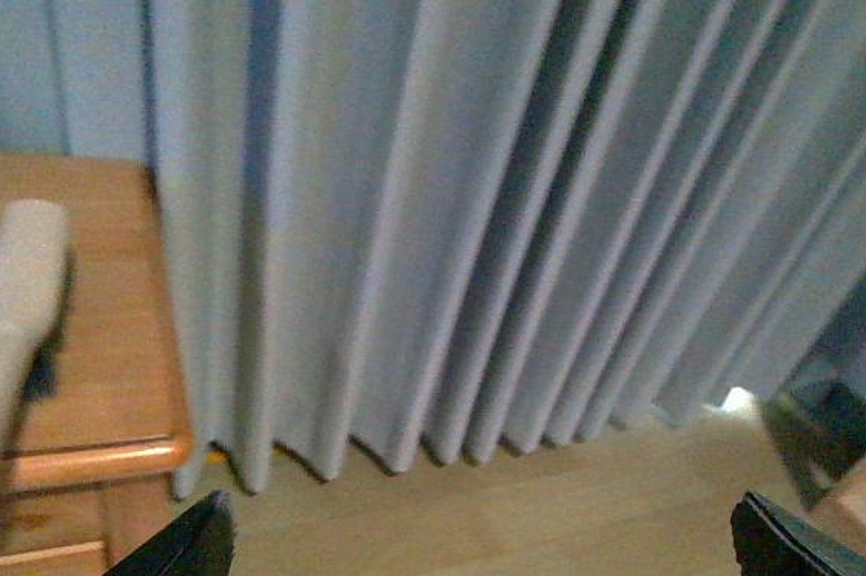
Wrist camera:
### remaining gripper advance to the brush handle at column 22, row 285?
10 inches

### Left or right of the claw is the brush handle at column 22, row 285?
left

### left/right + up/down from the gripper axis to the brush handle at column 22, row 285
left 9 inches / down 2 inches

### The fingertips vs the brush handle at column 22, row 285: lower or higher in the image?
lower

